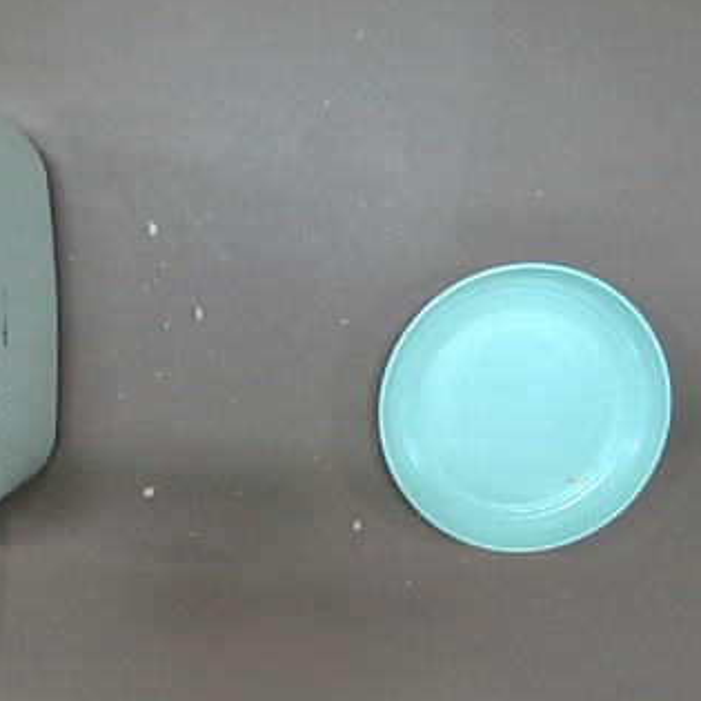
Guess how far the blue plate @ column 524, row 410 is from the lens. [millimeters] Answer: 594 mm.
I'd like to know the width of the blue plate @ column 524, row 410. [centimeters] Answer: Looks like 19.8 cm.
